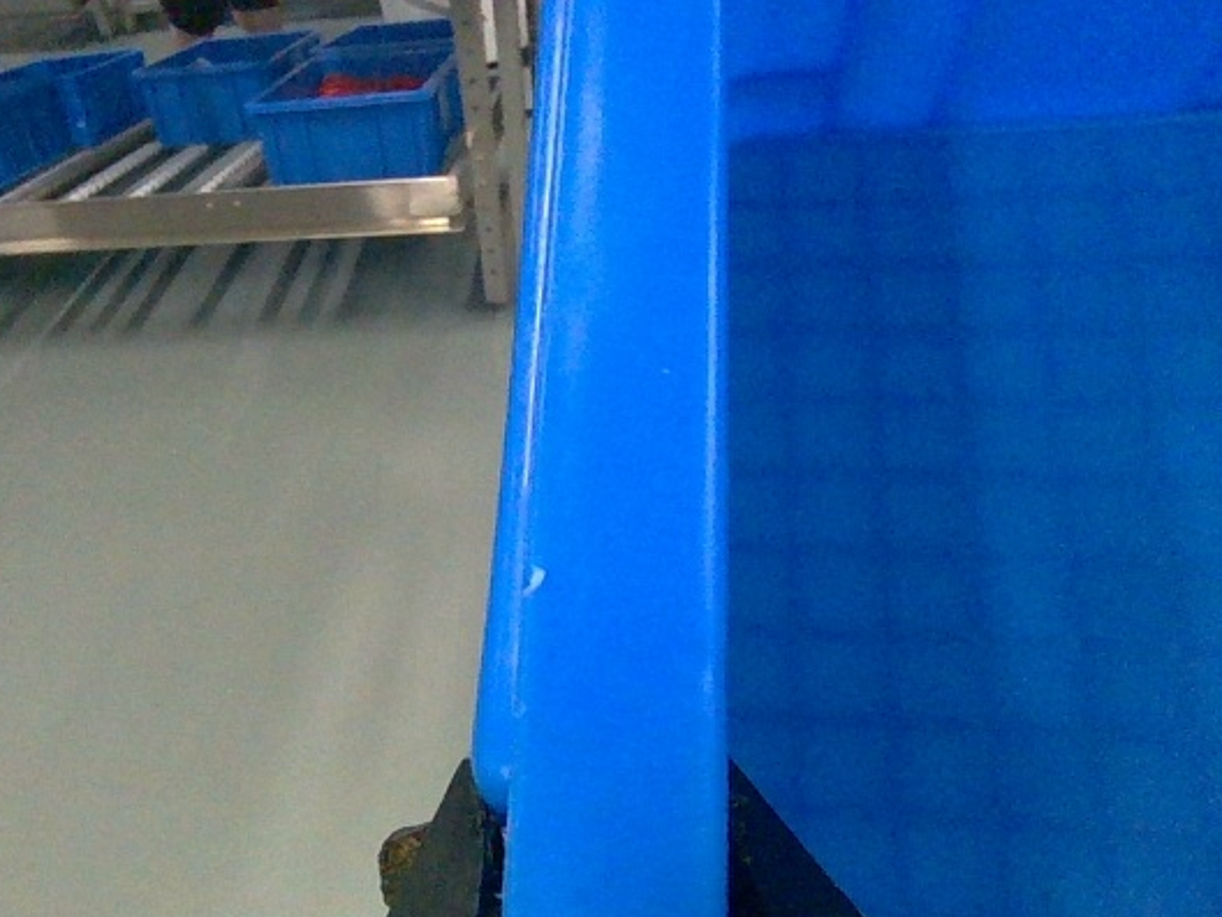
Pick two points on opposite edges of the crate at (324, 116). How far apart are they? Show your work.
True span ~ 38.2 cm
Edge pixels: (251, 121), (454, 108)
Span in pixels = sqrt((454 - 251)**2 + (121 - 108)**2) = 203 px
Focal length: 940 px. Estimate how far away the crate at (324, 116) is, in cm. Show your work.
Distance from the camera = focal length * true span / span in pixels = 940 * 38.2 / 203 = 176.9 cm
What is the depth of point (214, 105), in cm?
215.5
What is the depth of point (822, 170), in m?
0.263
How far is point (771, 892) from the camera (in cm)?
6.8
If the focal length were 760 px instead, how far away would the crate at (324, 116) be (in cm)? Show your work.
Distance from the camera = focal length * true span / span in pixels = 760 * 38.2 / 203 = 143.0 cm
